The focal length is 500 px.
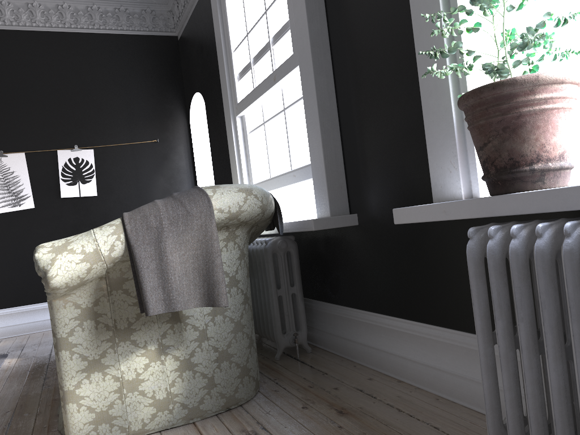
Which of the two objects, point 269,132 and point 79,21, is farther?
point 79,21

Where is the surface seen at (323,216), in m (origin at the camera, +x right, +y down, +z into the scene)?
(0.20, -0.07, 3.07)

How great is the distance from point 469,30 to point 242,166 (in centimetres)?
294

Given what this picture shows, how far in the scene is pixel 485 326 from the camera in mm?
1616

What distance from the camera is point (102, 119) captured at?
6.19 m

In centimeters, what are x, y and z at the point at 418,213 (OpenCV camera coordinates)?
(51, -5, 198)

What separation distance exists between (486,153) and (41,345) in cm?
477

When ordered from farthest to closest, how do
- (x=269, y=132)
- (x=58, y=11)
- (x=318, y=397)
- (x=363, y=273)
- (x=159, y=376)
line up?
(x=58, y=11)
(x=269, y=132)
(x=363, y=273)
(x=318, y=397)
(x=159, y=376)

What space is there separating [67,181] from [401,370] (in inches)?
190

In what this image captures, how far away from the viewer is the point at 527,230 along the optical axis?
147cm

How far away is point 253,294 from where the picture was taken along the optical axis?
3689 millimetres

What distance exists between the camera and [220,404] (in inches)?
98.1

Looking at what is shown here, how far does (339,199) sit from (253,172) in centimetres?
157

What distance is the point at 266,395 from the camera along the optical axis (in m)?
2.71

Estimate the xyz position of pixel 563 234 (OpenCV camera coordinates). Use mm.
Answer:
(760, 20, 1394)

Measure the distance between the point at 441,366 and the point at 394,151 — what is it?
108cm

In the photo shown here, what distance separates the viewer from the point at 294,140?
11.8ft

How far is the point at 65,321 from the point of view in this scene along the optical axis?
2.21 m

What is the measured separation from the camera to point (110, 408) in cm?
227

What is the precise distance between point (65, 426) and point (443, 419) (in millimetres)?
1646

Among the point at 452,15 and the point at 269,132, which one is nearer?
the point at 452,15

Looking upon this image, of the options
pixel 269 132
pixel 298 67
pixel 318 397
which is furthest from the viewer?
pixel 269 132
